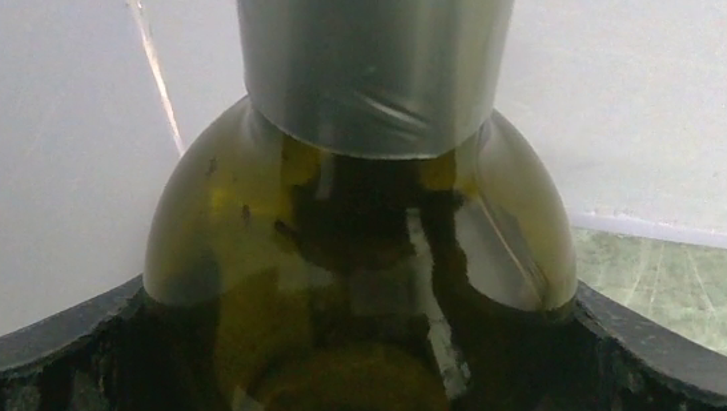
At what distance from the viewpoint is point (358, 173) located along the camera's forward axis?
0.081 meters

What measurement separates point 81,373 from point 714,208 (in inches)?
12.06

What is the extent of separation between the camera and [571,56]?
233mm

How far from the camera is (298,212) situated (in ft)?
0.272

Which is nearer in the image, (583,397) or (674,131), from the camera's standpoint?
(583,397)

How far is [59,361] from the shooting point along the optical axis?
7.9cm

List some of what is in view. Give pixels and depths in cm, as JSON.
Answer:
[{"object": "olive-green wine bottle", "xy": [364, 254], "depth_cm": 8.2}]

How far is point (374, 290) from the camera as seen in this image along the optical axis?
3.22 inches

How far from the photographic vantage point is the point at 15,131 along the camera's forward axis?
0.196 metres

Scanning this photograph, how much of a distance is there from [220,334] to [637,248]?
0.278 metres

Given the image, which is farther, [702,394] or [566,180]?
[566,180]

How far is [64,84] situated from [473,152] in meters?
0.190

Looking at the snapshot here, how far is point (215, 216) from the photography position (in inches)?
3.49

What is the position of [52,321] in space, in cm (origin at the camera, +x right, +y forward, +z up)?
(-5.1, 9.8, -1.9)

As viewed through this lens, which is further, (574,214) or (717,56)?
(574,214)

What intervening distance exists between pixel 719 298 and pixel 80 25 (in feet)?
1.069

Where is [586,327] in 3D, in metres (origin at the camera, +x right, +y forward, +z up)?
(0.038, 0.097, -0.021)

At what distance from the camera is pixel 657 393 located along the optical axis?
0.234 feet
